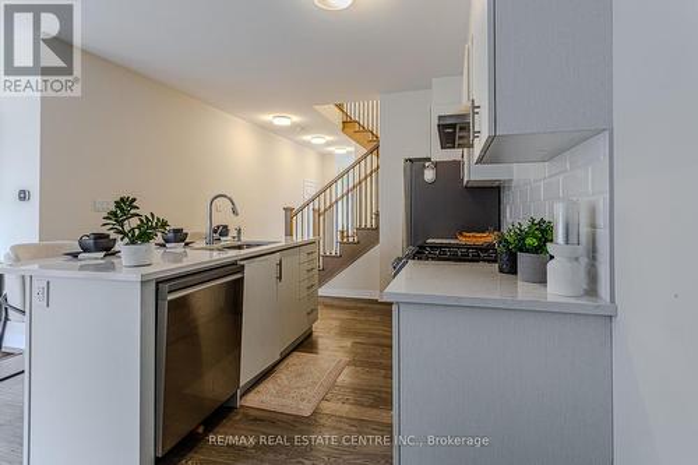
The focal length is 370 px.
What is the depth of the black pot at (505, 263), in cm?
151.4
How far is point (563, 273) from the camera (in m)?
1.069
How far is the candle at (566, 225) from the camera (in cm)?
117.7
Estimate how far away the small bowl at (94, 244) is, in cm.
194.8
